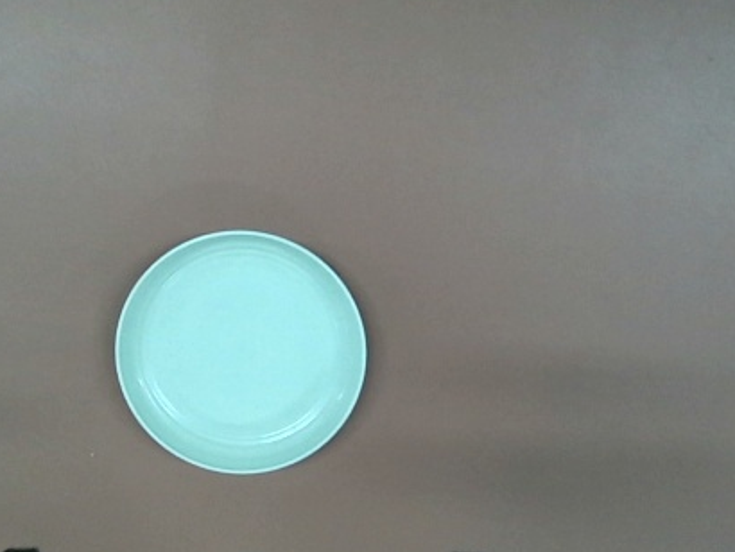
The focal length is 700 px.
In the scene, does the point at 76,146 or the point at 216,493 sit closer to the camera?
the point at 76,146

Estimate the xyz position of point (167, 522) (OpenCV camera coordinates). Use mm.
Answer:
(-174, 215, 579)

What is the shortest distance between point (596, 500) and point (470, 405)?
0.141m

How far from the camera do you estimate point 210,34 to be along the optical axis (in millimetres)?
530

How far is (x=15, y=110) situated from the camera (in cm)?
52.3

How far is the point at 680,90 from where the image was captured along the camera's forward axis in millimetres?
567

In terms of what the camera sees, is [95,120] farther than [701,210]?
No

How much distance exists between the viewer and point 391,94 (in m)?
0.548

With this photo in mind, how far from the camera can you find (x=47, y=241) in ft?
1.767

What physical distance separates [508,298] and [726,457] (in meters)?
0.238

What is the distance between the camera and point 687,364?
59.8 cm

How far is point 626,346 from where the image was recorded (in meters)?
0.591

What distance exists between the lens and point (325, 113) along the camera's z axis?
0.546 m

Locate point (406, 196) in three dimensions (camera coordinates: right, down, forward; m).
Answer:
(0.029, -0.062, 0.560)

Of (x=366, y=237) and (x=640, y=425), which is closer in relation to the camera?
(x=366, y=237)

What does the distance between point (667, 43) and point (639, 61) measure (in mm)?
25

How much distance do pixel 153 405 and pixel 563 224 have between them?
1.189 feet

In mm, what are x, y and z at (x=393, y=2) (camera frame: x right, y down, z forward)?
(18, -206, 539)

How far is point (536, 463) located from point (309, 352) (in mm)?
218

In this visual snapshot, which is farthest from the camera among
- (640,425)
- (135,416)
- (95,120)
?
(640,425)

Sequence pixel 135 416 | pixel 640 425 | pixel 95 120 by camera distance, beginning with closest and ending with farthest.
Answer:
pixel 95 120, pixel 135 416, pixel 640 425

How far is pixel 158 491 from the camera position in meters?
0.575

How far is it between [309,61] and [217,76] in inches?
2.80
